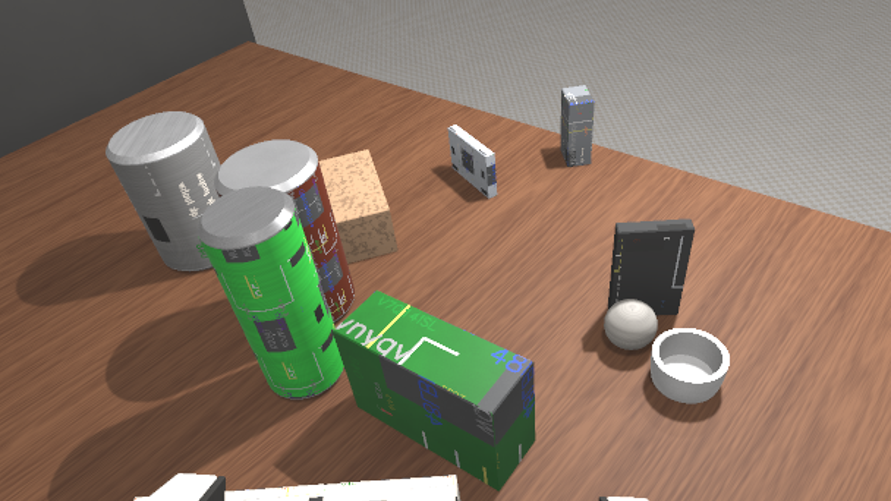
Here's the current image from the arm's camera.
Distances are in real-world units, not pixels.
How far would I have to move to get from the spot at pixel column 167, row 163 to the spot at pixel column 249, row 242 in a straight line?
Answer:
~17.8 cm
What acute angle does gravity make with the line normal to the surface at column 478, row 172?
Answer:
~90 deg
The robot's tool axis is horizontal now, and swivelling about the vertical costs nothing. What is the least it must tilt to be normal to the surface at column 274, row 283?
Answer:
~0 deg
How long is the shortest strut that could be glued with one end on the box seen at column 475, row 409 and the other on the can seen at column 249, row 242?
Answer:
~2.4 cm
